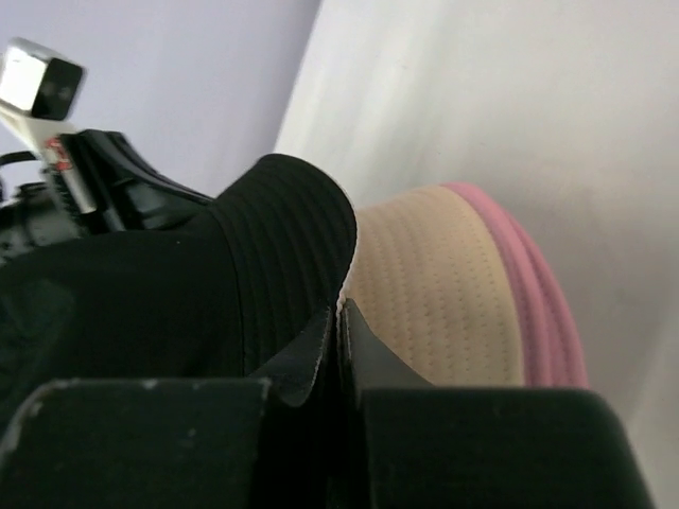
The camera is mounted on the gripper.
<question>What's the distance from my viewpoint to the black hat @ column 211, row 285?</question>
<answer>179 millimeters</answer>
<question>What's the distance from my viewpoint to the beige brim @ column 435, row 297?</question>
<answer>191 millimeters</answer>
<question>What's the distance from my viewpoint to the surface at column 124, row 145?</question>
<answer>302 millimeters</answer>
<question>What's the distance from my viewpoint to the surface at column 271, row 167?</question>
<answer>227 millimeters</answer>
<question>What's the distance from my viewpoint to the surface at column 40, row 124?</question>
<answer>269 millimeters</answer>
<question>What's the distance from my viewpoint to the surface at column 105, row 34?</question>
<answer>623 millimeters</answer>
